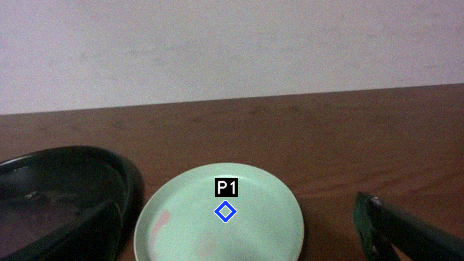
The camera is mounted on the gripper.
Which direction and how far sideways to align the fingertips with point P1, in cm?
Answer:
0.6 to the left
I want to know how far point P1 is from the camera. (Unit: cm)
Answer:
30.0
